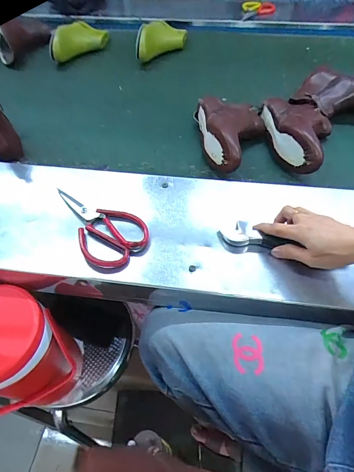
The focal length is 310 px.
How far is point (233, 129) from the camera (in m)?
0.62
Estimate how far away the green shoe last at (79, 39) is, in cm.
95.6
